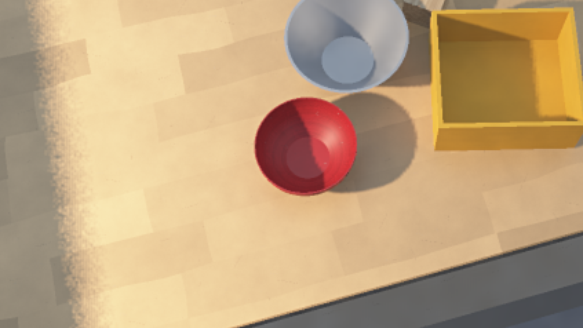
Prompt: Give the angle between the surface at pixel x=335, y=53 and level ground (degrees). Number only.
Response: 0

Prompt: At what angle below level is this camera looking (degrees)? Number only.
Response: 70

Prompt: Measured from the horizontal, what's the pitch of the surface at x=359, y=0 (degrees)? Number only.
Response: 61

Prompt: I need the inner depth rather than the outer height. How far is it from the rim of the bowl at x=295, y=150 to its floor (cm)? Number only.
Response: 5

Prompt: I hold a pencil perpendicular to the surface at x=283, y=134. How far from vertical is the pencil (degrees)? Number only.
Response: 39

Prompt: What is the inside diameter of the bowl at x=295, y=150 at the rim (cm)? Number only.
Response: 12

